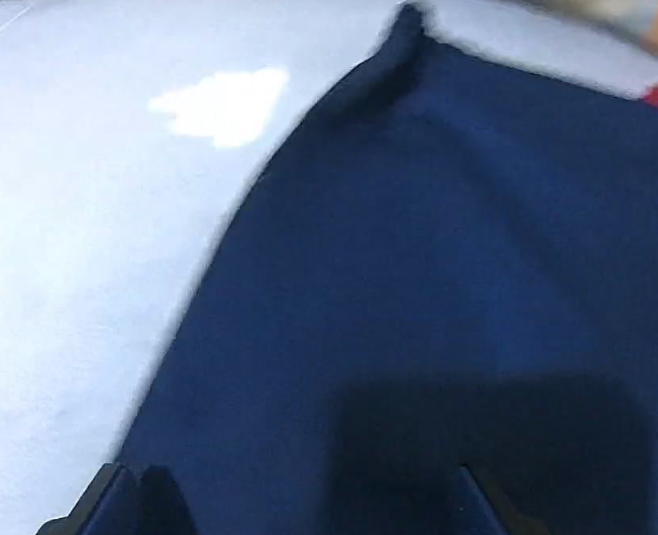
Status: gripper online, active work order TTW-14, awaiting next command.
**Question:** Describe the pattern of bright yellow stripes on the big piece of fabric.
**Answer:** No stripes; it's plain dark blue.

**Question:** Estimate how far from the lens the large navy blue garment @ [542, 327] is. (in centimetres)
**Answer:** 13.8

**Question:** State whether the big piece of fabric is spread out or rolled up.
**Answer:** Spread out

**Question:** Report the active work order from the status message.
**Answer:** TTW-14

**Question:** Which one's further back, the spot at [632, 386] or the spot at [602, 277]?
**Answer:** spot at [602, 277]

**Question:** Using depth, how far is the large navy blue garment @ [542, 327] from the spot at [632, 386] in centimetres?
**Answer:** 3.5

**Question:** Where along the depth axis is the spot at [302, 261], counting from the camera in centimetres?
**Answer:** 15.1

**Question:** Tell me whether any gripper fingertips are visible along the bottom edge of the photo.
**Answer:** Yes, gripper fingertips are visible along the bottom edge.

